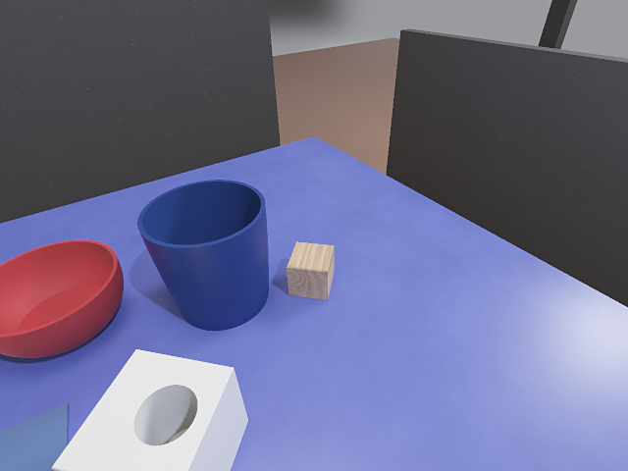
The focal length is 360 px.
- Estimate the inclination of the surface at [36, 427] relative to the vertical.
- Approx. 90 degrees
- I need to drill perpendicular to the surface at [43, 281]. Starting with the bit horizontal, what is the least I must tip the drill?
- Approx. 25 degrees
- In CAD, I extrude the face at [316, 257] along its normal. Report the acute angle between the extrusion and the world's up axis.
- Approx. 0 degrees
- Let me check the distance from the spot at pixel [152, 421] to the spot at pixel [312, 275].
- Approx. 5.7in
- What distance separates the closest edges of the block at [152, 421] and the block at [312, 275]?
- Approx. 4.1in
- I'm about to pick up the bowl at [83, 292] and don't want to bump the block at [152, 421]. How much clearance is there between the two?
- Approx. 2.7in
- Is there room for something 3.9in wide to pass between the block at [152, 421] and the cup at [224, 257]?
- No
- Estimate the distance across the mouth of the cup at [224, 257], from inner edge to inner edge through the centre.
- Approx. 3.2in
